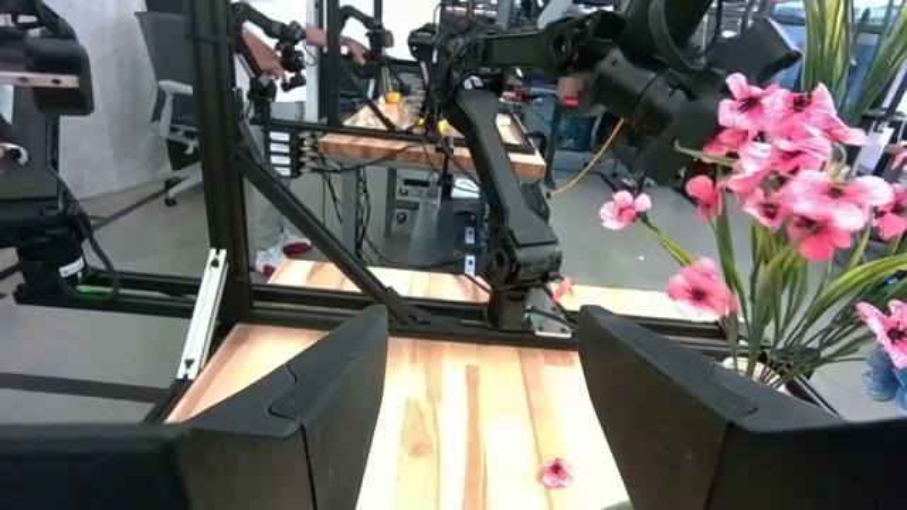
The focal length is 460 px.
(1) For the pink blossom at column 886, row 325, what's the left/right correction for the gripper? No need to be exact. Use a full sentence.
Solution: The lateral move that lines the hand up with the pink blossom at column 886, row 325 is 21 centimetres right.
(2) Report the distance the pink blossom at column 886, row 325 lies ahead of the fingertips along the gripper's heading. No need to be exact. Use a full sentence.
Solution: The forward distance from the fingertips along the approach axis to the pink blossom at column 886, row 325 is 11 centimetres.
